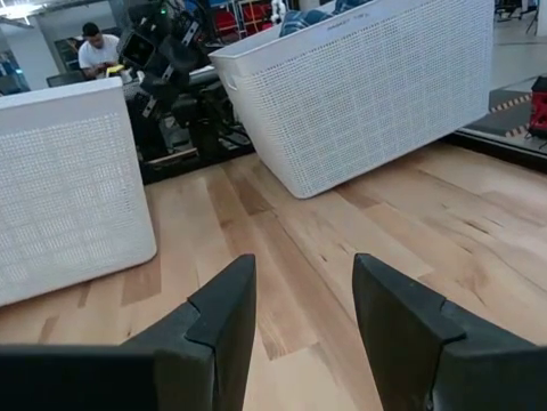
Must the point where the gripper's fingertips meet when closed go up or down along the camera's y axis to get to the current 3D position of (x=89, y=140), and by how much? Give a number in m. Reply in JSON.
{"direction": "up", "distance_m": 0.085}

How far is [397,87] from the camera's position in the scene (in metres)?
0.503

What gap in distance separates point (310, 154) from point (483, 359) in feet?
1.534

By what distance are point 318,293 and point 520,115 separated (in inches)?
134.41

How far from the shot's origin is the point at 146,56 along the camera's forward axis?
600 mm

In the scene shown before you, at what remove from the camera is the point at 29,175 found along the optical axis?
14.41 inches

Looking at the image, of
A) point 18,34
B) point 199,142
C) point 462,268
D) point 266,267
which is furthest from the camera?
point 18,34

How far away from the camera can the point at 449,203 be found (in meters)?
0.454

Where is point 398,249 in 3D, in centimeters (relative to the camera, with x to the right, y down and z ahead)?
(13.3, 4.7, 39.5)

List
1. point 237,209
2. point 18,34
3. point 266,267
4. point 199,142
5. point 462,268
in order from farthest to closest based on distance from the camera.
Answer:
point 18,34 → point 199,142 → point 237,209 → point 266,267 → point 462,268

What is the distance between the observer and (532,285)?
0.309 m

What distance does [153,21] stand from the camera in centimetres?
60.4

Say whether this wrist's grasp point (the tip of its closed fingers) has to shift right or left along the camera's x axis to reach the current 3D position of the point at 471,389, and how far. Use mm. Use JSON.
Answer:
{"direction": "right", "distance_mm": 19}

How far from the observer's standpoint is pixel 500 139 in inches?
21.49

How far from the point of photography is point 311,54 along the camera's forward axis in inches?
17.65

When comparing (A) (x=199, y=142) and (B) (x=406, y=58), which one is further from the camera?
(A) (x=199, y=142)

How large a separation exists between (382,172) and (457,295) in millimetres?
285

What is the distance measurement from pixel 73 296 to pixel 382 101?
1.545ft

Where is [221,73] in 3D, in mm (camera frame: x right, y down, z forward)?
(-84, -212, 593)

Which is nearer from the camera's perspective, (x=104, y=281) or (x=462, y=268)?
(x=462, y=268)

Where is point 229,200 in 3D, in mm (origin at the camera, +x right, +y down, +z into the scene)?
(-72, -8, 605)

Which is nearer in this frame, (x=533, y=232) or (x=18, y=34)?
(x=533, y=232)

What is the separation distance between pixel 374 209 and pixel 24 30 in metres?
5.503

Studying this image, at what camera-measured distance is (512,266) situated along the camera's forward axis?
13.15 inches

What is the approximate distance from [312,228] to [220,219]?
5.87 inches

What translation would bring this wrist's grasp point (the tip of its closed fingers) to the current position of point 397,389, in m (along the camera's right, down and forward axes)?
(0.017, 0.020, -0.032)

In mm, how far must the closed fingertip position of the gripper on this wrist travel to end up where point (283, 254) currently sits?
327
